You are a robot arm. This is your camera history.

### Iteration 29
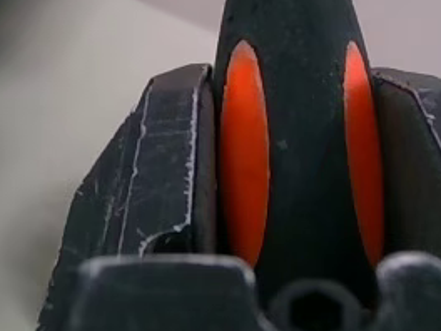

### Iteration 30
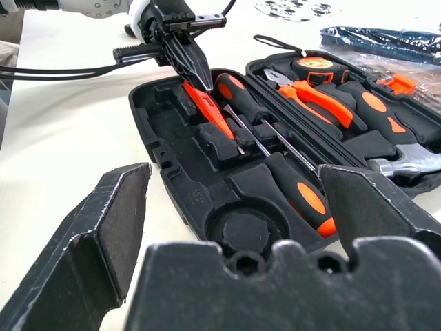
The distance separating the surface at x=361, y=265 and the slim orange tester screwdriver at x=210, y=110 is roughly 0.237 metres.
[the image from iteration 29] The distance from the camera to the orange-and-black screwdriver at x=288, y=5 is 0.092 metres.
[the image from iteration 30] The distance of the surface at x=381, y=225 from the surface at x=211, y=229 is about 0.129 metres.
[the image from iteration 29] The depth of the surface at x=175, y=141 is 0.074 metres.
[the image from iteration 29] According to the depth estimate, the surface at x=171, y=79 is 0.096 metres from the camera.
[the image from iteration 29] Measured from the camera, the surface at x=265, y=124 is 0.083 metres away.
